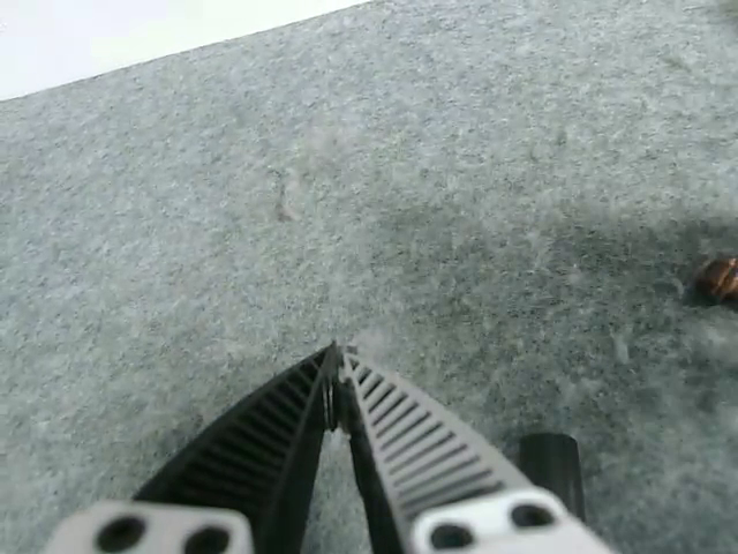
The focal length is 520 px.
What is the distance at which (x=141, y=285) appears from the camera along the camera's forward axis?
27.6cm

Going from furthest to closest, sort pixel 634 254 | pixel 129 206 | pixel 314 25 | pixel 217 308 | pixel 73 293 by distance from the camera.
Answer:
pixel 314 25 > pixel 129 206 > pixel 73 293 > pixel 217 308 > pixel 634 254

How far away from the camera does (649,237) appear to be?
0.707ft

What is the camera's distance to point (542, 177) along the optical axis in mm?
251

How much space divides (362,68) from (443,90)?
6.7 centimetres

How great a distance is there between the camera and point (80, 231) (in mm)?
318

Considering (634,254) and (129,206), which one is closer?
(634,254)

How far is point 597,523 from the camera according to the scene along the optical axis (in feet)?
0.523

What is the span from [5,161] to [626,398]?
1.462ft

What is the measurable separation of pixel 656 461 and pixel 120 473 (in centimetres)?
19.8

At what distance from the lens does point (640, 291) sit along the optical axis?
0.663 ft

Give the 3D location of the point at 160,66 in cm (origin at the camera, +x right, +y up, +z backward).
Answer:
(-17.0, 17.2, -42.8)

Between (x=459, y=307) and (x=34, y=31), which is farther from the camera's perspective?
(x=34, y=31)

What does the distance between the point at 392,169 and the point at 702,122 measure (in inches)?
5.90

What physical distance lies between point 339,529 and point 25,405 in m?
0.168

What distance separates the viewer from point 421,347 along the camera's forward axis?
21.1cm

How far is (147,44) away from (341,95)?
0.205 meters

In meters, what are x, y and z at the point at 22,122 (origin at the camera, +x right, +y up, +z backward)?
(-0.285, 0.126, -0.428)

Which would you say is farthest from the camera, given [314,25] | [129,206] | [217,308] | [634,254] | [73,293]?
[314,25]

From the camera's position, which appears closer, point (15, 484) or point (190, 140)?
point (15, 484)

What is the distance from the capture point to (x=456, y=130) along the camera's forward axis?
0.287 metres

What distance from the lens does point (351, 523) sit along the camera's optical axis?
0.584 feet

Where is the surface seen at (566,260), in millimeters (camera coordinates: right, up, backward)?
(83, 7, -219)
